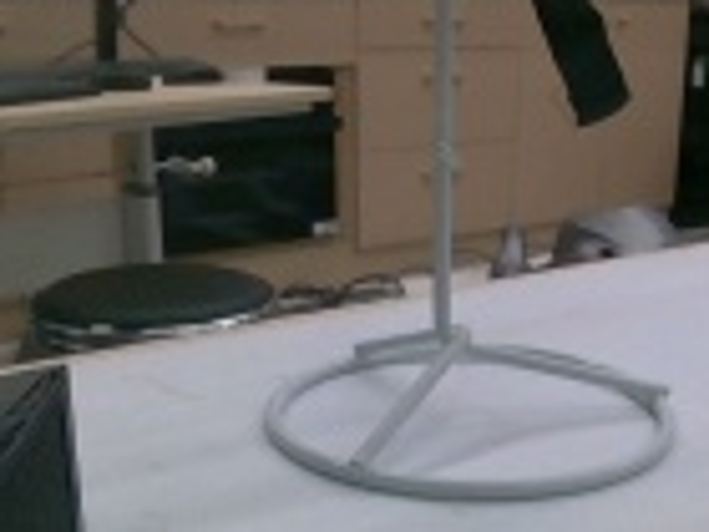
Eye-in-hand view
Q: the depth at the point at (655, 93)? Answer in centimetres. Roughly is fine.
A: Roughly 377 cm.
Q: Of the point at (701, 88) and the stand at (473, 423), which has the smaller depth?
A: That would be the stand at (473, 423).
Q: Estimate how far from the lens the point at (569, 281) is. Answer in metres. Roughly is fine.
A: I'd say 0.56 m.
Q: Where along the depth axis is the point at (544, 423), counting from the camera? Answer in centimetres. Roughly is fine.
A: Its depth is about 37 cm.
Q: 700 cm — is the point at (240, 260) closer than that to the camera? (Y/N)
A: Y.
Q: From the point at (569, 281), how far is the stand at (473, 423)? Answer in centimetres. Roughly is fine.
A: I get 20 cm.
